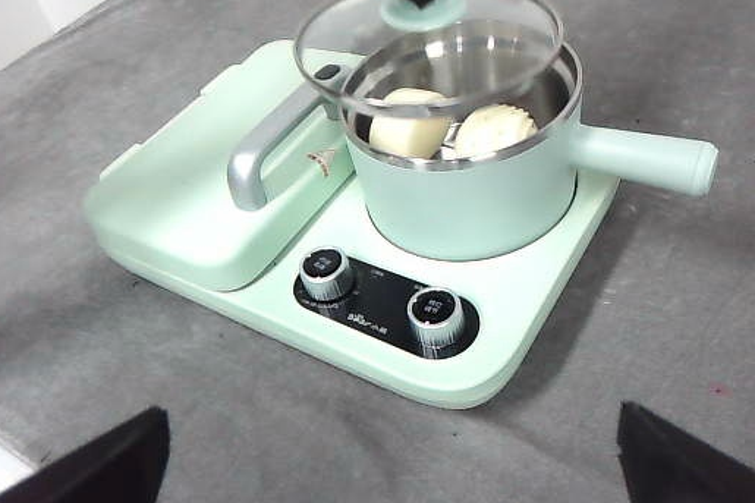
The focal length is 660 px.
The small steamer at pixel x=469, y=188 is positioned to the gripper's right.
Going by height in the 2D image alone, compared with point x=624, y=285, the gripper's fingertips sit lower.
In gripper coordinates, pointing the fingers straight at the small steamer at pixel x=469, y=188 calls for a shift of 4.5 centimetres right and 2.6 centimetres down.
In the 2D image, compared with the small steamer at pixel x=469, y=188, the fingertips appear lower.
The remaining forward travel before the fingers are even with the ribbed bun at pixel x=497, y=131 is 31.4 centimetres.
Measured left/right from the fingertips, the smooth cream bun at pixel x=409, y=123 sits 1.1 centimetres right.
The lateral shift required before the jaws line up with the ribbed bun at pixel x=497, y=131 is 6.6 centimetres right.
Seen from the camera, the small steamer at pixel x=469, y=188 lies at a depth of 39.3 centimetres.
